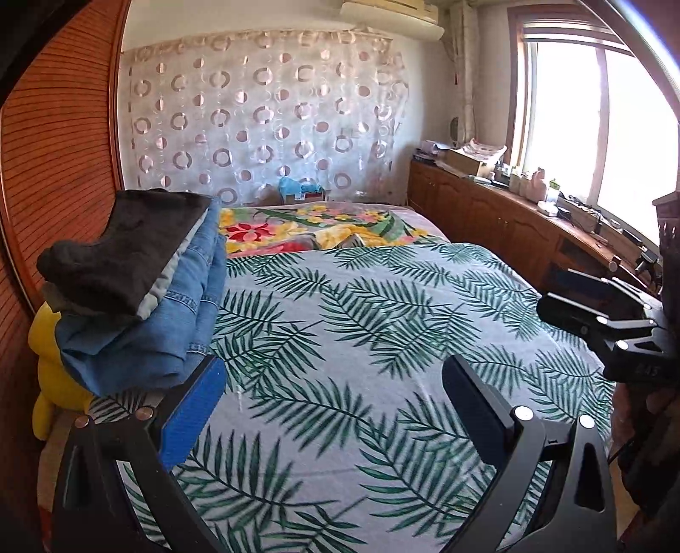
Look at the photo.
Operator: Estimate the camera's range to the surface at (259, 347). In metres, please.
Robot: 0.272 m.
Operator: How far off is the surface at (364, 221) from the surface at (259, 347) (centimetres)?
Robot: 111.9 cm.
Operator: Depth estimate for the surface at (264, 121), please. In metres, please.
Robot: 1.687 m.
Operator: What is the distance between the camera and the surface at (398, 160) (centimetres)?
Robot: 211.1 cm.
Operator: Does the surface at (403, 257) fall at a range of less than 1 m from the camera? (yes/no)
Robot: Yes.
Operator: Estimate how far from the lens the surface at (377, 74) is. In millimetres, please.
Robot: 1625 mm.
